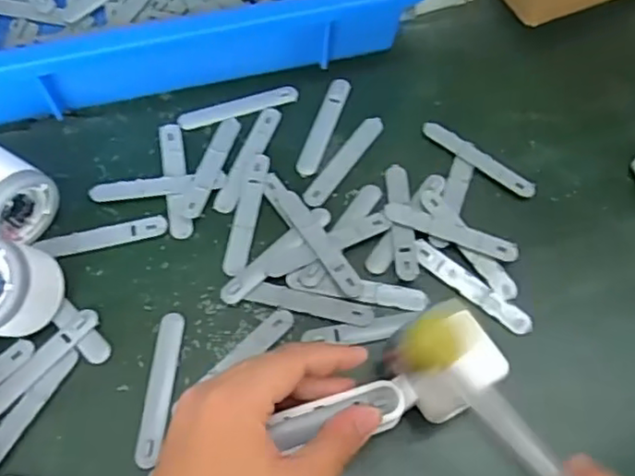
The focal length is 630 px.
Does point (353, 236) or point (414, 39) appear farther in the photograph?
point (414, 39)

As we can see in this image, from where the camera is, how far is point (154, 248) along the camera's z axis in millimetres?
446

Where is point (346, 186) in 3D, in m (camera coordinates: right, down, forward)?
(0.022, -0.038, 0.469)

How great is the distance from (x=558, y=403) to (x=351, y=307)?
0.147 m

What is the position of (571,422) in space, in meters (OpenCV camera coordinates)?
(0.163, 0.118, 0.405)

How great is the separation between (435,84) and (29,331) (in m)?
0.358

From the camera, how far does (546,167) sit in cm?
48.0

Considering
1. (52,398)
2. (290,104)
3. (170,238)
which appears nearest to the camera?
(52,398)

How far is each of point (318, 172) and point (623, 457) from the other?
27.6 cm

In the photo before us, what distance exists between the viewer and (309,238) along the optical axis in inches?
17.31

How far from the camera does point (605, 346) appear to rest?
1.431 ft

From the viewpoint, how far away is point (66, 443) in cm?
38.7

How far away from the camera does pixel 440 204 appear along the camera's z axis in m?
0.457

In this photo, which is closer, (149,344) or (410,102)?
(149,344)

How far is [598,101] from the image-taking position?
528 millimetres

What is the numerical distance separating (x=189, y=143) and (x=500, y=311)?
25.8 cm

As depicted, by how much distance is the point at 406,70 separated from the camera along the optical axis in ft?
1.718

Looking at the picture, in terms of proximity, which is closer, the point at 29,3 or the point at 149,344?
the point at 149,344

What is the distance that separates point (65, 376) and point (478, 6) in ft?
1.450

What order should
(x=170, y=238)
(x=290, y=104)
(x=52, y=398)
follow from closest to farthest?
(x=52, y=398), (x=170, y=238), (x=290, y=104)

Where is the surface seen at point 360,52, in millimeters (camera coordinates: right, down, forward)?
(35, -151, 511)

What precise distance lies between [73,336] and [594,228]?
0.374 metres

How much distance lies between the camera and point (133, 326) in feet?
1.378
